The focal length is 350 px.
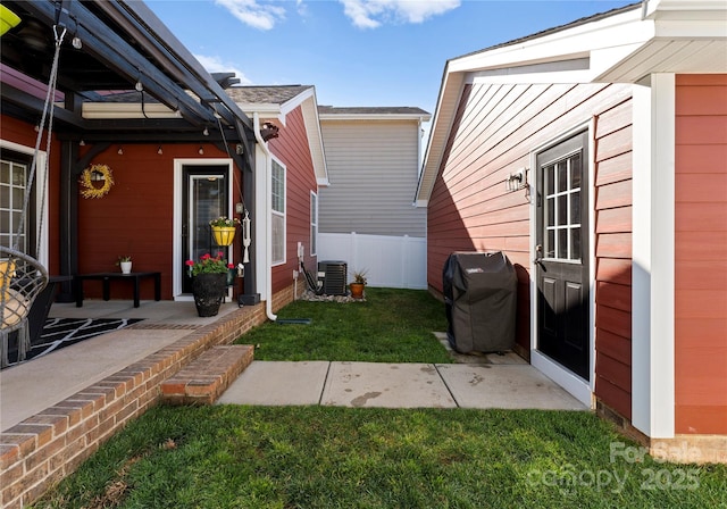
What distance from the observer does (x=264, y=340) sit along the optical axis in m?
4.37

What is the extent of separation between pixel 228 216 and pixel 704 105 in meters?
5.21

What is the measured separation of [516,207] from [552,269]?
99 centimetres

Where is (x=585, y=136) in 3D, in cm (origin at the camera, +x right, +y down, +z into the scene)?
(176, -93, 278)

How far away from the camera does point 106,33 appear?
105 inches

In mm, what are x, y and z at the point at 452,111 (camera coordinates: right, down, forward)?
(1677, -2681, 6598)

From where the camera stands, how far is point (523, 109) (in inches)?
154

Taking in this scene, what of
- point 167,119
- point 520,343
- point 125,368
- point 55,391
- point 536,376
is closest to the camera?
point 55,391

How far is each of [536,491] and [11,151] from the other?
6111 mm

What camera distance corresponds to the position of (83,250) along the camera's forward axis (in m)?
5.35

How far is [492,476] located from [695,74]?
2.63 m

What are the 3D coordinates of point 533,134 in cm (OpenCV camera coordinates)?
(178, -126, 368)

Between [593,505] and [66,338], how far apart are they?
4206 millimetres

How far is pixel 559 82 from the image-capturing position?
302cm

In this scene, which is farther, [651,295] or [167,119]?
[167,119]

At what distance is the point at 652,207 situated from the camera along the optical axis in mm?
2104

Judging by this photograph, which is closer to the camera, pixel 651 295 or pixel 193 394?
pixel 651 295

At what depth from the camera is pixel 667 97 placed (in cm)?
210

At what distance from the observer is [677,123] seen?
2.12 metres

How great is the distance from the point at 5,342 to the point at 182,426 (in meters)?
1.45

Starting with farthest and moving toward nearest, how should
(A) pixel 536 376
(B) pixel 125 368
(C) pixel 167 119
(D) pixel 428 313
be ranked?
1. (D) pixel 428 313
2. (C) pixel 167 119
3. (A) pixel 536 376
4. (B) pixel 125 368

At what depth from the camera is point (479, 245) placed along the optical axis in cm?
536

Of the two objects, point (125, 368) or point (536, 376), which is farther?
point (536, 376)
